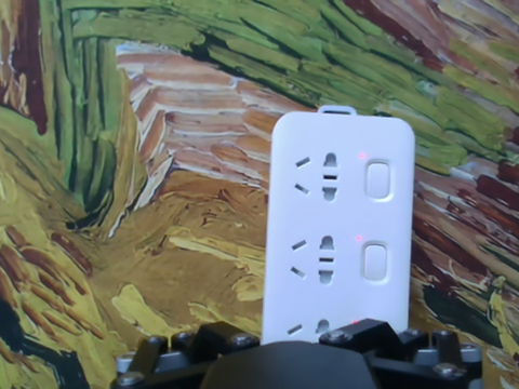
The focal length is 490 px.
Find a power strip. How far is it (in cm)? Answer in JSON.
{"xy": [338, 244], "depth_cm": 24.5}
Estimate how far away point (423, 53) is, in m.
0.279
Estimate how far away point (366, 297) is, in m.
0.245
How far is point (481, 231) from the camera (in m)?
0.280
